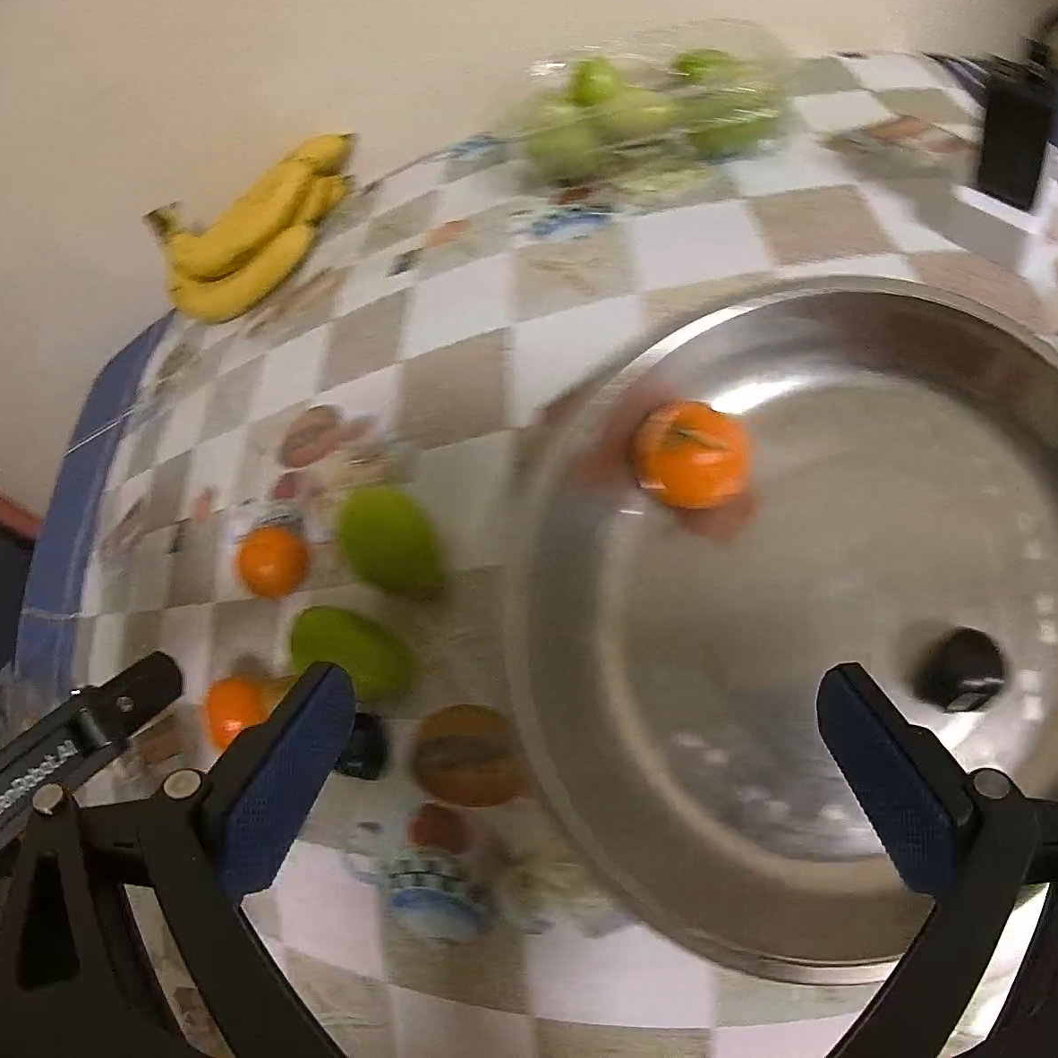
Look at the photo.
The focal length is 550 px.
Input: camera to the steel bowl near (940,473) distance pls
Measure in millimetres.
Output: 173mm.
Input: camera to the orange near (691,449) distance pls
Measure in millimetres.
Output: 176mm.
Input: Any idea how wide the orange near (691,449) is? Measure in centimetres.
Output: 4.1cm.
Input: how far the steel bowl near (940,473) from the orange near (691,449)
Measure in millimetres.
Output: 98mm.
